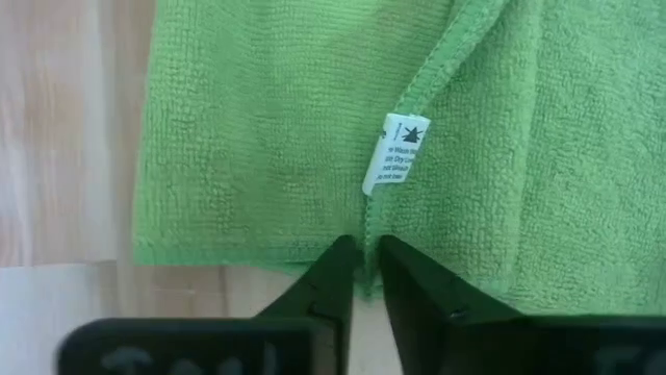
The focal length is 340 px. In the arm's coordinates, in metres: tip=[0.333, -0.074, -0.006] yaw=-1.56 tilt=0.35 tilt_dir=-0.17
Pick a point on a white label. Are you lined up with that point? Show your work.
White label: at (395, 151)
Going straight down, the gripper lands at: (366, 246)
Offset right in the image ≈ 0.007 m
Offset up in the image ≈ 0.030 m
Image right, in the arm's axes = (cos(yaw), sin(yaw)) = (cos(-1.56), sin(-1.56)) = (0.011, -1.000)
Image up, in the arm's axes = (-sin(yaw), cos(yaw)) = (1.000, 0.011)
Move = offset right × image right + offset up × image up = 0.007 × (0.011, -1.000) + 0.030 × (1.000, 0.011) = (0.030, -0.007) m
Goal = tip + move = (0.333, -0.074) + (0.030, -0.007) = (0.363, -0.081) m
Distance to move = √(0.030² + (-0.007)²) = 0.031 m
Lined up (within 0.02 m)? 0.031 ≥ 0.02, so no
